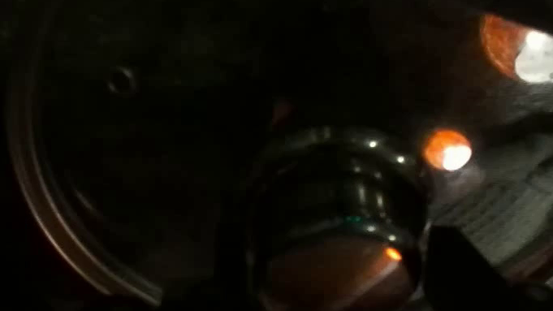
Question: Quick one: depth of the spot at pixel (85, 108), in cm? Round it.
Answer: 18 cm

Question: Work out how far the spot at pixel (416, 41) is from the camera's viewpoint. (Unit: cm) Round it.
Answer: 17 cm

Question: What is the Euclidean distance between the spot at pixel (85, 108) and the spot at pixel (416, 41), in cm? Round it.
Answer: 10 cm

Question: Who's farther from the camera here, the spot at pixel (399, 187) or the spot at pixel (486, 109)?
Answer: the spot at pixel (486, 109)

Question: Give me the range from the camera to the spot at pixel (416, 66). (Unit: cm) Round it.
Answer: 18 cm

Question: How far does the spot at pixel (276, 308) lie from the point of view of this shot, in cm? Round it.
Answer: 15 cm

